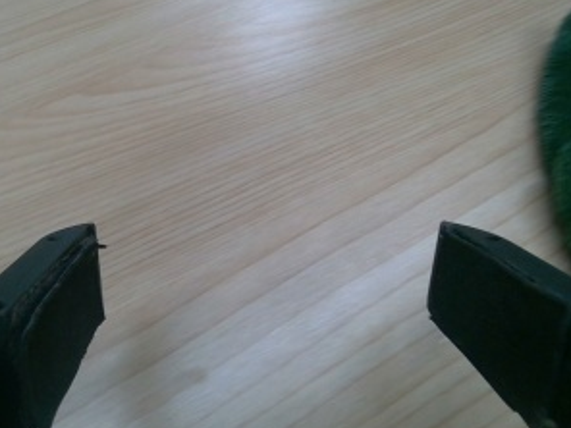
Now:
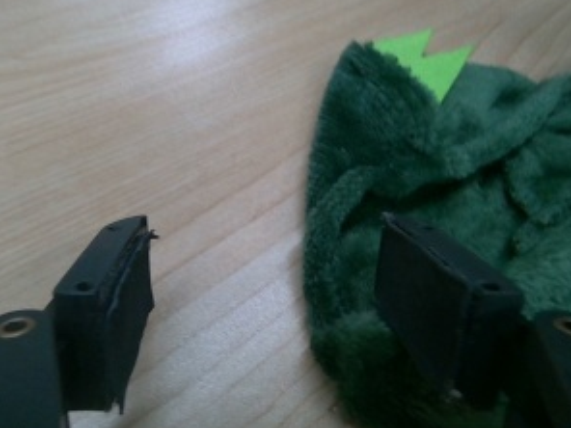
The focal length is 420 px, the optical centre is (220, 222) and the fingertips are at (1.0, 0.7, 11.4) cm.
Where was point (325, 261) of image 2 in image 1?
out of view
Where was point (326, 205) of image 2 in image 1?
out of view
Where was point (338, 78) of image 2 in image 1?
[566, 39]
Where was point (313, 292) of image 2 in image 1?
[567, 217]
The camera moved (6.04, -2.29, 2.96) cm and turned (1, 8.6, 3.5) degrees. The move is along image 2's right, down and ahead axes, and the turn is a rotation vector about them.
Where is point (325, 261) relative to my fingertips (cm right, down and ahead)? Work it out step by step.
Match in image 1: out of view, so can't triangulate
Estimated depth ≈ 11.4 cm
Right of the camera = (x - centre x) × depth / focal length = (325 - 220) × 11.4 / 420 = 2.9 cm
Down from the camera = (y - centre y) × depth / focal length = (261 - 222) × 11.4 / 420 = 1.1 cm
From the fingertips = (right, down, depth) - fingertips = (2.9, 1.1, 11.4) - (1.0, 0.7, 11.4) = (1.9, 0.4, 0.0) cm
Between the fingers? yes
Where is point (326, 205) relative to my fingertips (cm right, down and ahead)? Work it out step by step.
Match in image 1: out of view, so can't triangulate
Estimated depth ≈ 12.1 cm
Right of the camera = (x - centre x) × depth / focal length = (326 - 220) × 12.1 / 420 = 3.1 cm
Down from the camera = (y - centre y) × depth / focal length = (205 - 222) × 12.1 / 420 = -0.5 cm
From the fingertips = (right, down, depth) - fingertips = (3.1, -0.5, 12.1) - (1.0, 0.7, 11.4) = (2.1, -1.2, 0.7) cm
Between the fingers? maybe
